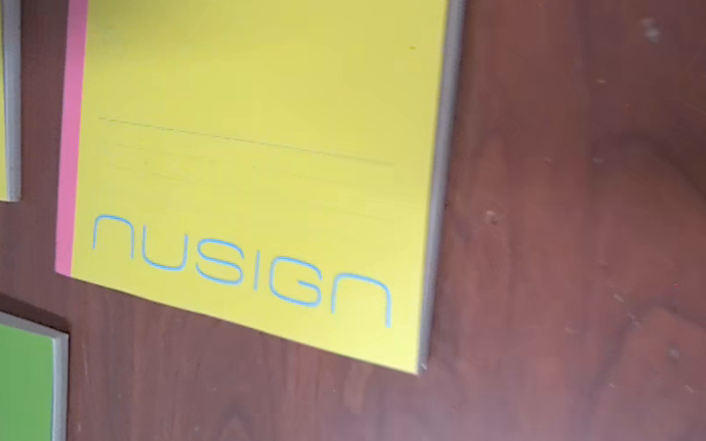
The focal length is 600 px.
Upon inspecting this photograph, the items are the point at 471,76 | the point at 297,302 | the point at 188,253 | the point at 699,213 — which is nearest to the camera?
the point at 699,213

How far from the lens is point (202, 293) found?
213mm

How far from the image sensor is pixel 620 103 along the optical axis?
139 millimetres

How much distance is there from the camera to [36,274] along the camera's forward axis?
10.14 inches

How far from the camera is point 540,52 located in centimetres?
14.9

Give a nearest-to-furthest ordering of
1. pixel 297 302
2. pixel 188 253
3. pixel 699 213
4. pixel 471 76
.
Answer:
pixel 699 213, pixel 471 76, pixel 297 302, pixel 188 253

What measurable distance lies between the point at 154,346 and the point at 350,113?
0.11 metres

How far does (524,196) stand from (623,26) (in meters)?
0.05

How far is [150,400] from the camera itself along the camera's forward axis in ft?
0.76

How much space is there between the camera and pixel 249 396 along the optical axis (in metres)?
0.21

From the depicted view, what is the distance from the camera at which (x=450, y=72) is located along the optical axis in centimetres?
16.1

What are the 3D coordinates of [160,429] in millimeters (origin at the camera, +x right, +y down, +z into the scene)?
(-65, 69, 230)

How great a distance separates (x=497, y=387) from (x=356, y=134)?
7.9cm

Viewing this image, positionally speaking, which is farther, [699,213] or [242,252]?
[242,252]

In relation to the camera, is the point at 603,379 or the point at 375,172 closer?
the point at 603,379

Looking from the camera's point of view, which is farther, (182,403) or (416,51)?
(182,403)

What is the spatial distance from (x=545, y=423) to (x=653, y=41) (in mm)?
97

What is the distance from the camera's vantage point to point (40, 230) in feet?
0.83

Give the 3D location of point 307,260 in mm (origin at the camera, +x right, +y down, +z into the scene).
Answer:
(-12, 11, 190)

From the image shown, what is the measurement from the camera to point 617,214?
142 millimetres

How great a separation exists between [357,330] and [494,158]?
0.206 feet

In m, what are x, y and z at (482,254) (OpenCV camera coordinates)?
(0.036, 0.009, 0.162)

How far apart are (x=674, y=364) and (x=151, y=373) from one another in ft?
0.57
